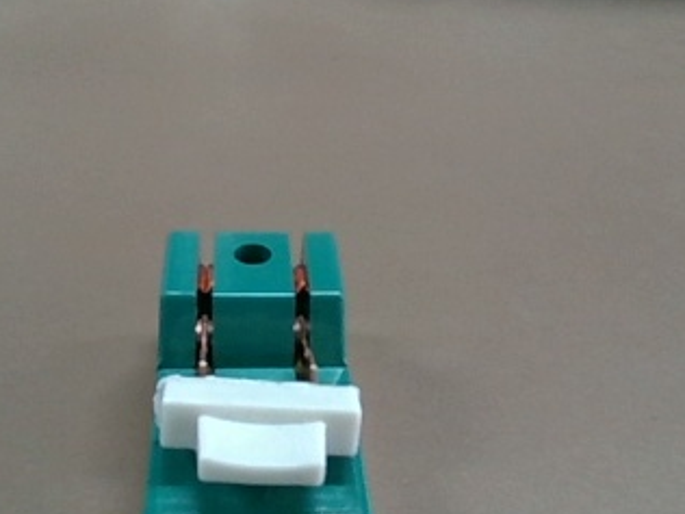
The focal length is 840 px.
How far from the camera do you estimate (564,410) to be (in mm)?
224

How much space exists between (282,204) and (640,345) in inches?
5.12

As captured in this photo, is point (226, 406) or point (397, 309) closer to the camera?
point (226, 406)

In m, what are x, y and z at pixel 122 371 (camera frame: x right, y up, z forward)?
(-0.059, -0.031, 0.223)

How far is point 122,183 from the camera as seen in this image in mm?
307

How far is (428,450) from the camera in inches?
8.18

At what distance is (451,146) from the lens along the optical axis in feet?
1.17

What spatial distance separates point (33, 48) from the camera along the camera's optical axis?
0.41 m

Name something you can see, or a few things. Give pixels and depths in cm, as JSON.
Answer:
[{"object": "white lever", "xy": [259, 430], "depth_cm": 14.9}]

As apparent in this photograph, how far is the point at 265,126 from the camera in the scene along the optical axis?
35.6cm

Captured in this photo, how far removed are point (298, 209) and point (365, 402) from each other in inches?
3.97

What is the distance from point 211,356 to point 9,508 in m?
0.06

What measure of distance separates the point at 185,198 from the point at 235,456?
0.17 meters

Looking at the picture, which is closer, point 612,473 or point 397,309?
point 612,473

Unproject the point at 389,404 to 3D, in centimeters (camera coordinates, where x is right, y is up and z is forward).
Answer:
(1.2, -3.9, 22.0)

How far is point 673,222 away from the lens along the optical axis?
1.035 feet

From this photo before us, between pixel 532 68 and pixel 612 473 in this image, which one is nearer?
pixel 612 473

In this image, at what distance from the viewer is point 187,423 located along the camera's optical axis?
0.492ft
